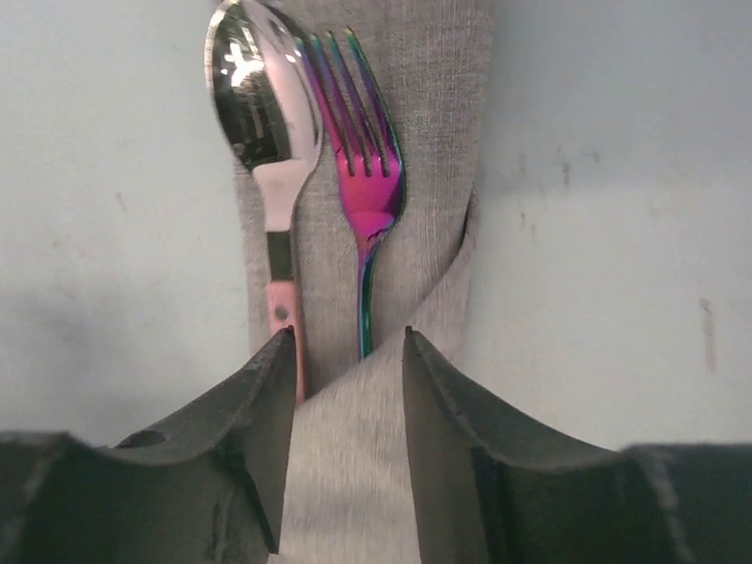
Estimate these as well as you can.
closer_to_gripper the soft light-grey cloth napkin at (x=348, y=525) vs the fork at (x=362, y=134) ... The fork
